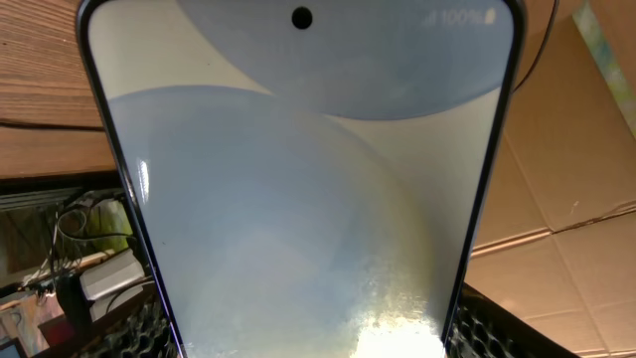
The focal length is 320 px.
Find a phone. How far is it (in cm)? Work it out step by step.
Position in the image: (303, 114)
Edge pixels: (122, 179), (487, 179)
Size in the image = 487 - 122 = 365 px
True size ≈ 7.5 cm
Depth = focal length · true size / size in the image = 320 · 7.5 / 365 = 6.6 cm
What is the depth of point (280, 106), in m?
0.06
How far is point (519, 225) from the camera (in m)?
0.80
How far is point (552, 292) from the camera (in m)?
0.78
